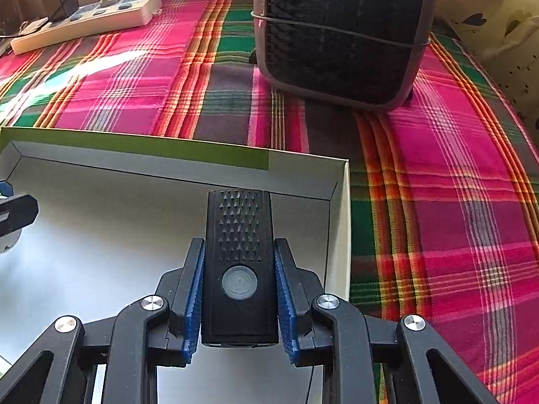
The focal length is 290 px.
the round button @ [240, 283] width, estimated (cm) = 1.3
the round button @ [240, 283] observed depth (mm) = 99
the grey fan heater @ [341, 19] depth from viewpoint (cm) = 14.4
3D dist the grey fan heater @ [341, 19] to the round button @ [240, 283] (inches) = 5.9
